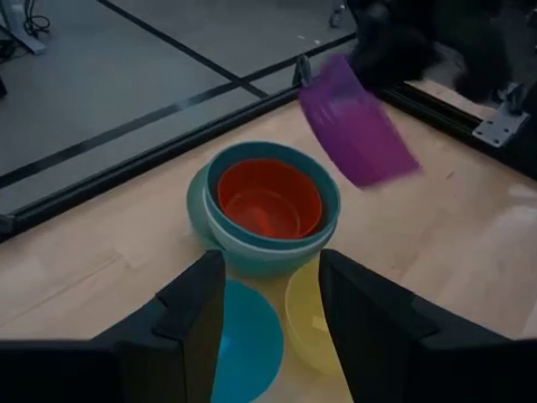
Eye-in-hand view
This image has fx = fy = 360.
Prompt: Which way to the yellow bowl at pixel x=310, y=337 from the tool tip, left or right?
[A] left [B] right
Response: [B] right

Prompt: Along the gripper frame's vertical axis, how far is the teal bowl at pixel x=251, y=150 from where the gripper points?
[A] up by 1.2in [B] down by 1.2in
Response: [B] down by 1.2in

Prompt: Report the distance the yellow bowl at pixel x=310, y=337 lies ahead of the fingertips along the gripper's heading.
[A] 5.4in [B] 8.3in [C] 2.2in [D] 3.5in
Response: [B] 8.3in

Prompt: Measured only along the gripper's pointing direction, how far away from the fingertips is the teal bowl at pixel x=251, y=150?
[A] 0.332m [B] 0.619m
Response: [A] 0.332m

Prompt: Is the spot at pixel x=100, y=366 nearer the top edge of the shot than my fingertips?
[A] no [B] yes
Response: [A] no

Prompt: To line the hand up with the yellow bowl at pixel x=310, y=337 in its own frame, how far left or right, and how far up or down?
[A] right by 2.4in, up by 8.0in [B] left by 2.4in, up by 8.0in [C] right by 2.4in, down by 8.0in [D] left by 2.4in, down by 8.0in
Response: [C] right by 2.4in, down by 8.0in

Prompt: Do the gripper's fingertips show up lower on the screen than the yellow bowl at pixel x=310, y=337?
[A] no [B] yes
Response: [A] no

